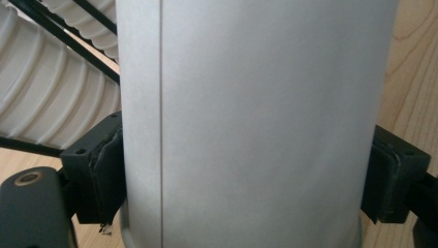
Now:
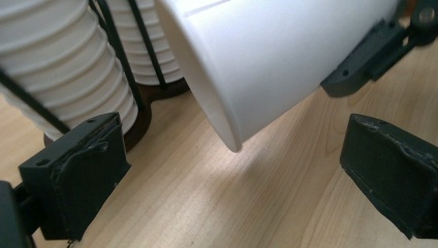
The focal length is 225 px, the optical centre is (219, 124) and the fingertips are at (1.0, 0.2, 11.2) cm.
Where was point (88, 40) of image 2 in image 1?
[37, 58]
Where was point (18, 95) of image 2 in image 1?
[1, 146]
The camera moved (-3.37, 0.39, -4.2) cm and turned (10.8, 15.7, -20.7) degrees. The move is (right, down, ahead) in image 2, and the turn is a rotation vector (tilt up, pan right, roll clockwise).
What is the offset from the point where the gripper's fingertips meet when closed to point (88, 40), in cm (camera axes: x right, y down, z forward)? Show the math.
Same point in image 1: (37, 58)
Lens distortion: small
With the camera's turn undone = (37, 58) rotated by (-10.8, -15.7, 20.7) degrees = (-34, 5)
Parallax in x = -34 - 88 = -122 px
Pixels from centre = -34 - 219 = -253 px
Depth = (focal length * move right - pixels from centre * move ahead) / parallax = (225 * (-3.37) - (-253) * (-4.2)) / (-122) = (-758.25 - 1062.6) / (-122) = -1820.85 / (-122) = 14.9 cm
Right of the camera = (x - centre x) * depth / focal length = (88 - 219) * 14.9 / 225 = -8.7 cm
Down from the camera = (y - centre y) * depth / focal length = (40 - 124) * 14.9 / 225 = -5.6 cm
From the fingertips = (right, down, depth) - fingertips = (-8.7, -5.6, 14.9) - (1.0, 0.2, 11.2) = (-9.7, -5.8, 3.7) cm
If I closed now, would that point be between the fingertips? no
